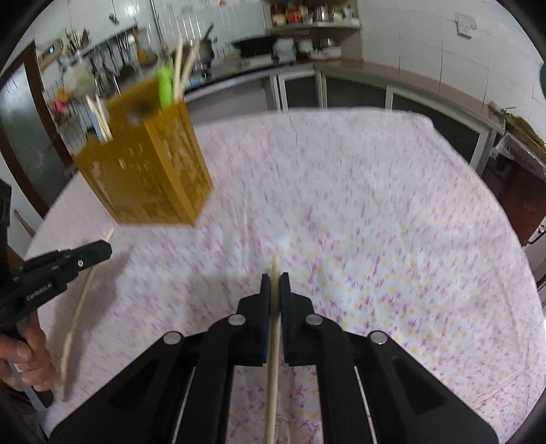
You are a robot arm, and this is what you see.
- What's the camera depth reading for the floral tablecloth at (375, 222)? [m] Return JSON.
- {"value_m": 0.192}
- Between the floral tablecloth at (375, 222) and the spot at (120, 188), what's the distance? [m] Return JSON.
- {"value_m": 0.285}
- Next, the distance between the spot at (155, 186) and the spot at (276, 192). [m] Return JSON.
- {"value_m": 0.136}
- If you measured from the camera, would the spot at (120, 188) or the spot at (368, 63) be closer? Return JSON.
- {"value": "spot at (120, 188)"}
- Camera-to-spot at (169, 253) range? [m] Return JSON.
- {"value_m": 0.206}
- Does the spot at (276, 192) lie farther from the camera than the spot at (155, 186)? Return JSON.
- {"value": true}
